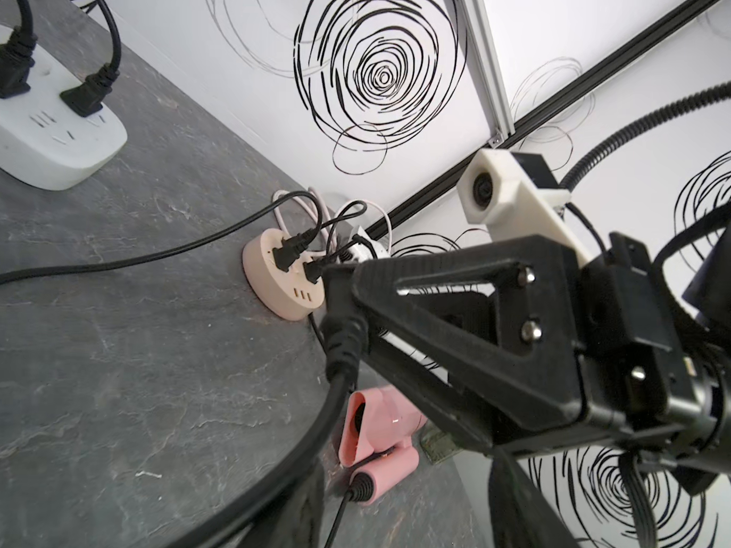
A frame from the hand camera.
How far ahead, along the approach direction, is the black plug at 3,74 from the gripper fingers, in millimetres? approx. 185 millimetres
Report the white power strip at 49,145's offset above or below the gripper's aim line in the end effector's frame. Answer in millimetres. up 45 millimetres
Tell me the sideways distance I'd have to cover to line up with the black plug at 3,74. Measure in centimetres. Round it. left 25 centimetres
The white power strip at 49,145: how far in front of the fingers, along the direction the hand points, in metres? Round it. approx. 0.18 metres
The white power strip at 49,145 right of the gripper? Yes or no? no
